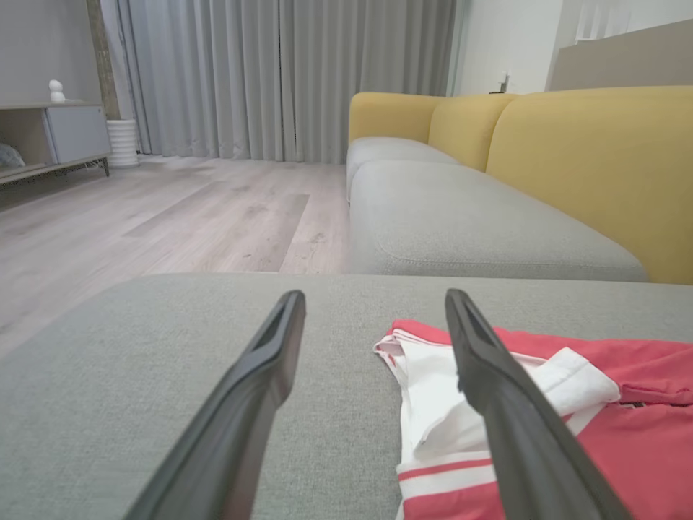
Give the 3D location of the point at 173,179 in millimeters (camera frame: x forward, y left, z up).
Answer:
(2664, 1250, 583)

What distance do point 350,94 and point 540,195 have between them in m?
2.81

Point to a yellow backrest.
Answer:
(635, 180)

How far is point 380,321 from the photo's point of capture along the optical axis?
338 mm

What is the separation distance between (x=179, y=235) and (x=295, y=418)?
1.57 m

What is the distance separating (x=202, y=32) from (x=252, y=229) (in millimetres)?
2578

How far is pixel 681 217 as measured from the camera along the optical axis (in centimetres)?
60.2

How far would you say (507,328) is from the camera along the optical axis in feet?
1.06

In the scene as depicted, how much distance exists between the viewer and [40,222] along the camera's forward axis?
172.2 cm

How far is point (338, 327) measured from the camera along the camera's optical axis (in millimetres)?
329

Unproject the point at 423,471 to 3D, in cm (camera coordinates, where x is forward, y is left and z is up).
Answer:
(17.5, -4.0, -11.0)

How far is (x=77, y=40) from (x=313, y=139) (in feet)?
6.37

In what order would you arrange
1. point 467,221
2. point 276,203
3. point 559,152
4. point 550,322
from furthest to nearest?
point 276,203 → point 559,152 → point 467,221 → point 550,322

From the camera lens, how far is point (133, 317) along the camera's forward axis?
0.36 m

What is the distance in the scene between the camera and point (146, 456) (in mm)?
210

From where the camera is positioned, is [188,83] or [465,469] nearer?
[465,469]

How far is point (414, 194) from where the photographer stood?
2.984ft

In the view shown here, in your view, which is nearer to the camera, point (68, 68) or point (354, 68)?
point (68, 68)
